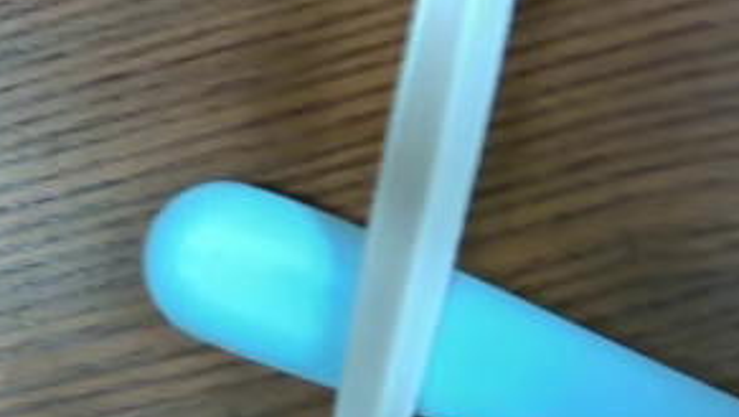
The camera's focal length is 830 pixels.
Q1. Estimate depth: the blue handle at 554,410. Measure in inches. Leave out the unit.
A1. 4.3

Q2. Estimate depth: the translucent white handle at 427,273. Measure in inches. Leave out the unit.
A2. 4.3

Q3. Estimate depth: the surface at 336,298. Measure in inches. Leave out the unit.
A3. 4.3

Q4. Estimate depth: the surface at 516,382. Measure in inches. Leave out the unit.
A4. 4.3

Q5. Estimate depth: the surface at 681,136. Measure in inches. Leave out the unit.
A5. 4.8

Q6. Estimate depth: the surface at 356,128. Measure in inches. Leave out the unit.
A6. 4.6

